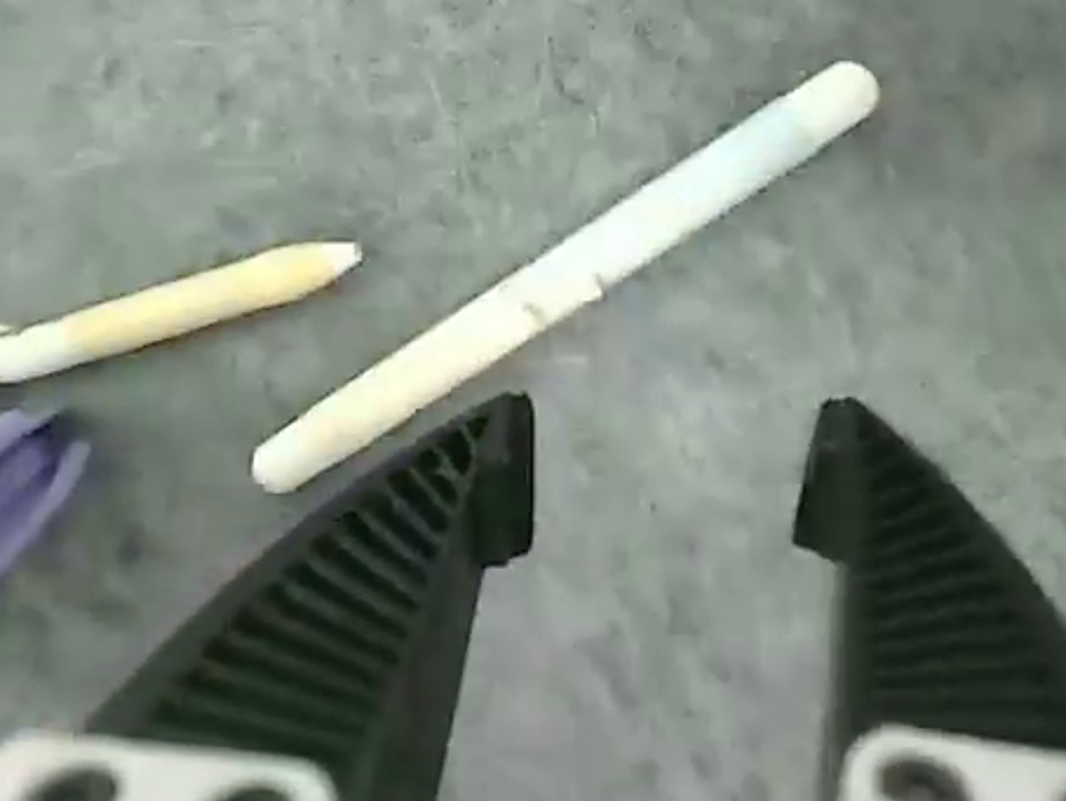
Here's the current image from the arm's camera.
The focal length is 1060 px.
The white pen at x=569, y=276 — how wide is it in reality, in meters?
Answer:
0.013 m
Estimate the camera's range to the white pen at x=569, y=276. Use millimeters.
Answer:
199 mm
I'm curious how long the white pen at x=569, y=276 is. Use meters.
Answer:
0.146 m
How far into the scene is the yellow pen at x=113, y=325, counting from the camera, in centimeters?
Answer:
22.8 cm
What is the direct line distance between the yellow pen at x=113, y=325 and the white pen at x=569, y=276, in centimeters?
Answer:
10.3 cm
